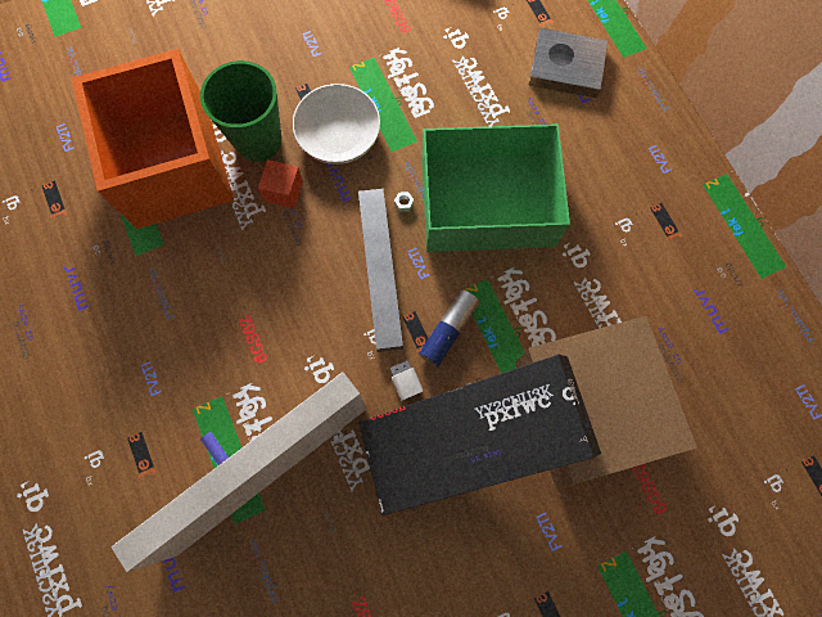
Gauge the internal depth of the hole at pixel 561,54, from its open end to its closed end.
Approx. 1.0 cm
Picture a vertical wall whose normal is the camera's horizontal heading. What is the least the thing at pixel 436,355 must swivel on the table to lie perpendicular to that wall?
Approx. 31°
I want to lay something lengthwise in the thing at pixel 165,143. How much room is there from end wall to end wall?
Approx. 9.6 cm
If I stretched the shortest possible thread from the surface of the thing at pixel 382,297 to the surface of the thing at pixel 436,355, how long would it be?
Approx. 1.5 cm
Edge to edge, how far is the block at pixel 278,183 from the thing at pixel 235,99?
Approx. 1.3 cm
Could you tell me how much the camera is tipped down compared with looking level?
Approx. 75°
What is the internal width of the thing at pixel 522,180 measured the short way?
Approx. 9.3 cm
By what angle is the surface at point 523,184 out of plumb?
Approx. 90°
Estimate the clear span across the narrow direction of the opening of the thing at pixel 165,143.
Approx. 7.9 cm
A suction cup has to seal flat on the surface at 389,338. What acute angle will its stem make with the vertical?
Approx. 0°
